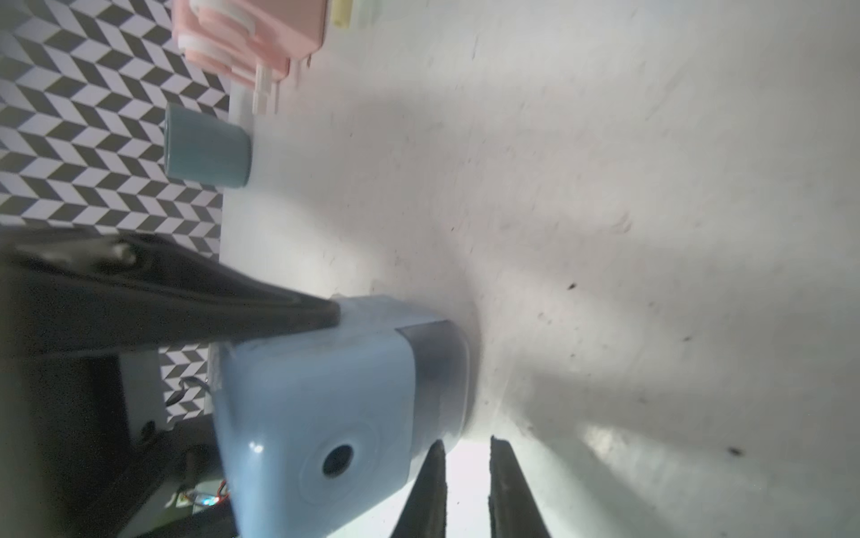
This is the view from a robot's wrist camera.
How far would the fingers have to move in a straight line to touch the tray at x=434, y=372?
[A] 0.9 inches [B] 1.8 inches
A
